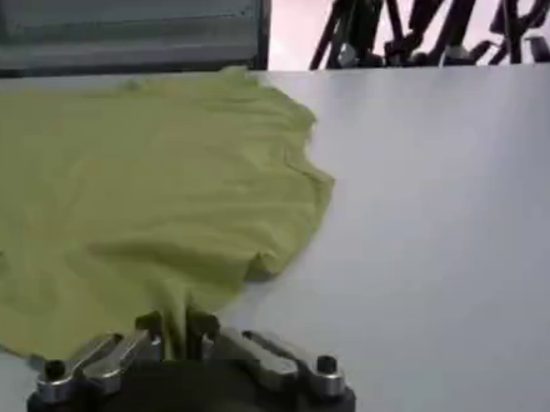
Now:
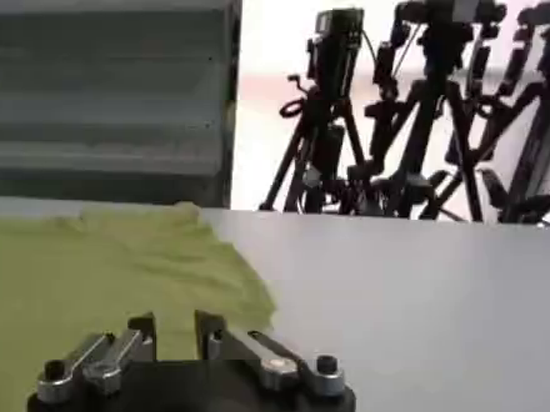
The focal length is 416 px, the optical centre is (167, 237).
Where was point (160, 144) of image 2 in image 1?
[197, 34]
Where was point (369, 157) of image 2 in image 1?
[408, 31]
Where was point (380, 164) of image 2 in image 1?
[419, 37]
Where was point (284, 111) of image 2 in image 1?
out of view
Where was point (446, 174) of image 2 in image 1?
[491, 44]
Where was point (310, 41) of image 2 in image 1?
out of view
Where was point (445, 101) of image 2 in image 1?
out of view
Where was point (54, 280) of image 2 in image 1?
[136, 121]
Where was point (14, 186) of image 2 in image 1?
hidden
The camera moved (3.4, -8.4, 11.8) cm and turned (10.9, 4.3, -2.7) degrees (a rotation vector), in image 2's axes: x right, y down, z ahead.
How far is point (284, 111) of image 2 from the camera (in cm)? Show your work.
In image 1: out of view, so can't triangulate
Depth by eye ~ 122.3 cm
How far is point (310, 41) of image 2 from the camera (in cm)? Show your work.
In image 1: out of view, so can't triangulate
Depth by eye ~ 103.8 cm
